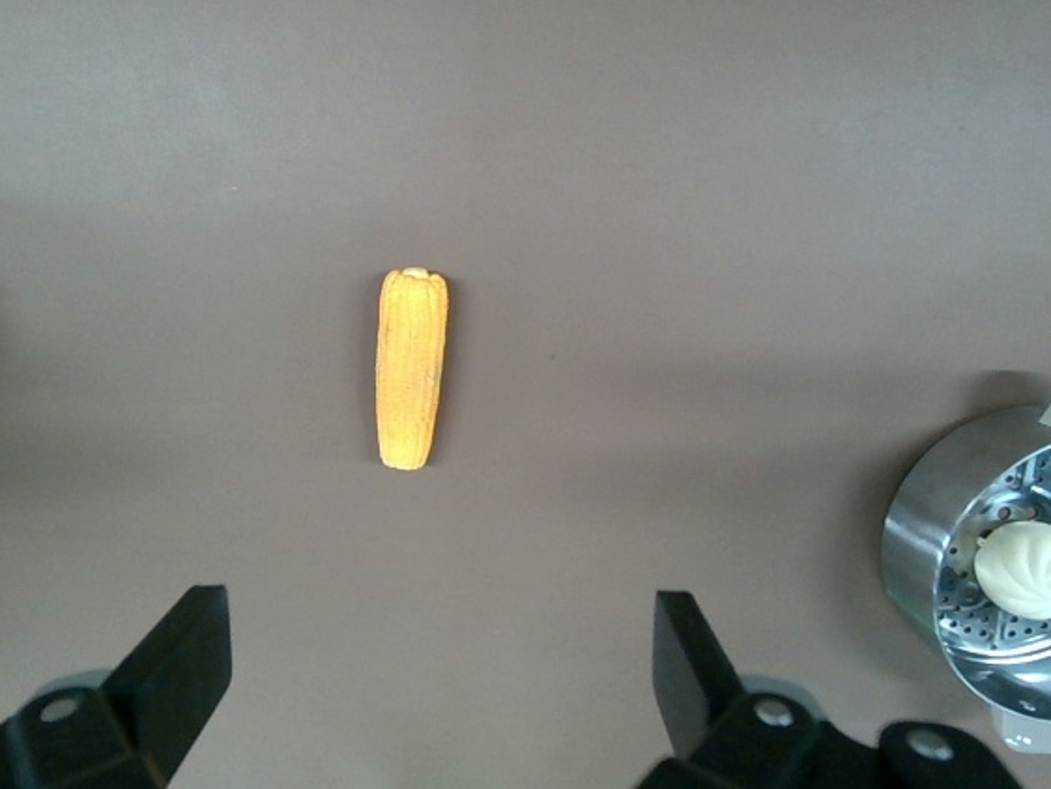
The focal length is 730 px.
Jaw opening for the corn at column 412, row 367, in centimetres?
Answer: 5.2 cm.
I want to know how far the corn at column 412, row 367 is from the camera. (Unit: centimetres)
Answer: 53.5 cm.
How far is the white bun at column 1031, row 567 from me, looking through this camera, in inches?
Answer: 22.9 in.
